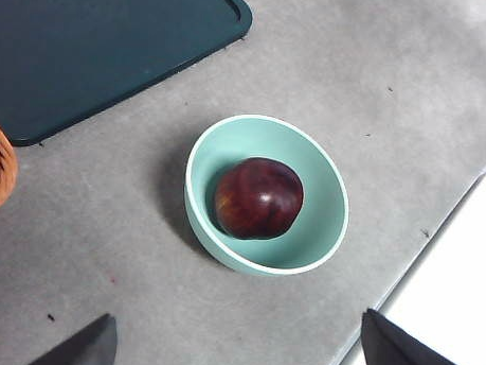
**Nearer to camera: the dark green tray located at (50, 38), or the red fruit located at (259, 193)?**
red fruit

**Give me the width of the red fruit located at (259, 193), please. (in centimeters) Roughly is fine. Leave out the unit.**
6

